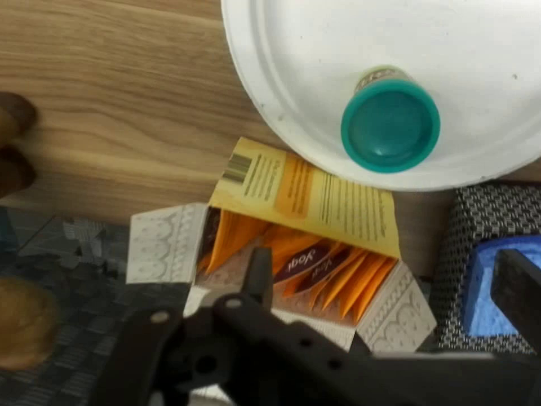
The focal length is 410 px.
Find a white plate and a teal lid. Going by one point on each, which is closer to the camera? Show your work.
White plate: pixel (520, 64), depth ≈ 23.8 cm
Teal lid: pixel (390, 119), depth ≈ 21.1 cm
Depths: 21.1 < 23.8
Answer: teal lid
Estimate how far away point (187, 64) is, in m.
0.26
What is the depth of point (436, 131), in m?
0.21
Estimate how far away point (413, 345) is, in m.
0.23
